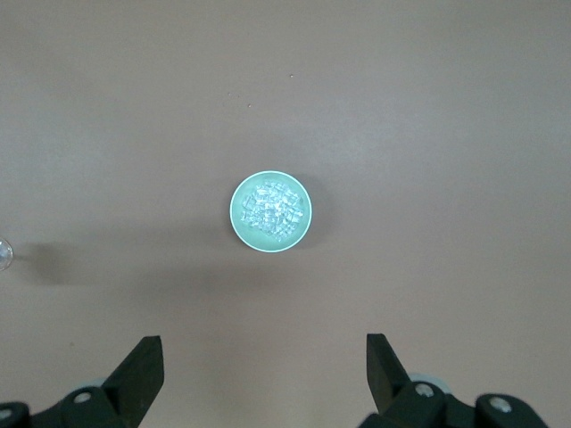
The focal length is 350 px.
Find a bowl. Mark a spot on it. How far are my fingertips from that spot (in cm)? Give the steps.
Where the fingertips would meet: pixel (264, 341), depth: about 16.4 cm
Bowl: pixel (270, 210), depth: about 59.7 cm
Ahead = object depth - fingertip depth = 59.7 - 16.4 = 43.3 cm
Right of the fingertips: about -1.8 cm
Down from the fingertips: about -6.8 cm
Straight-line distance = sqrt(ahead^2 + right^2 + down^2) = sqrt(43.3^2 + (-1.8)^2 + (-6.8)^2) = 43.9 cm
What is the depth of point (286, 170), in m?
0.610
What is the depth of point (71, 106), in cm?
60.2
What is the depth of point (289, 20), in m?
0.579
